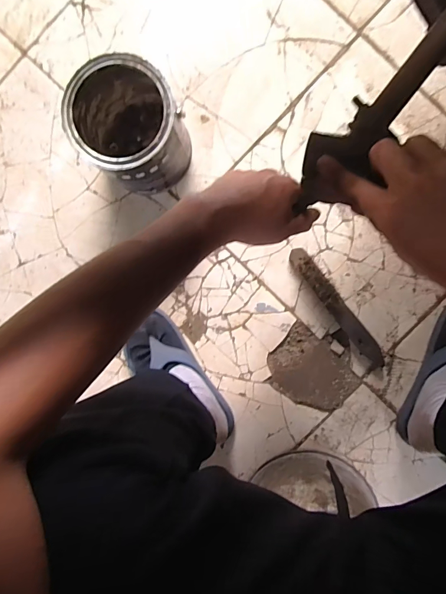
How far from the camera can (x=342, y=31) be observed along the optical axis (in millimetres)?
616

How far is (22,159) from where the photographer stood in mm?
658

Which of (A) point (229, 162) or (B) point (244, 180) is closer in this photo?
(B) point (244, 180)

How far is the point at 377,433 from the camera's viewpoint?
61.6 centimetres

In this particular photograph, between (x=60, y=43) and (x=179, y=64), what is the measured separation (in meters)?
0.207

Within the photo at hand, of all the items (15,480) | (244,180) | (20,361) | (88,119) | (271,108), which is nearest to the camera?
(15,480)

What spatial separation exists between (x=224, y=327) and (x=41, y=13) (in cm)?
62.1

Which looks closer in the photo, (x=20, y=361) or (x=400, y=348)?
(x=20, y=361)

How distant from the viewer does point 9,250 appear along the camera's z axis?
0.655m

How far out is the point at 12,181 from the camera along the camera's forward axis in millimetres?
660

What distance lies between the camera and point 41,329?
0.678 feet

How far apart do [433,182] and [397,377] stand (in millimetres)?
469

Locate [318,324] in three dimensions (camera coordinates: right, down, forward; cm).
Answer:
(16.2, 4.7, 63.7)

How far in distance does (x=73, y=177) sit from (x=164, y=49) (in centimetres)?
26.5

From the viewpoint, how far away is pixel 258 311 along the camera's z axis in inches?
25.24

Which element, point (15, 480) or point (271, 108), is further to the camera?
point (271, 108)

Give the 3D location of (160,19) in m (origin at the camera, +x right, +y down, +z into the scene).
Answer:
(-0.106, -0.472, 0.636)

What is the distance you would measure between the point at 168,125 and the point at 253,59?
0.248 metres

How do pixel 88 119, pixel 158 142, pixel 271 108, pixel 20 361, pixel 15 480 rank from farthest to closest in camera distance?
1. pixel 271 108
2. pixel 88 119
3. pixel 158 142
4. pixel 20 361
5. pixel 15 480

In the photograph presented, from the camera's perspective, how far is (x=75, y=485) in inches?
7.93

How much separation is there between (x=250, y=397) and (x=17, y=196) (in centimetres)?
53.6

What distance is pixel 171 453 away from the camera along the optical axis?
29.1 cm

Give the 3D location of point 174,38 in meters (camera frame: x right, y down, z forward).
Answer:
(-0.081, -0.438, 0.634)
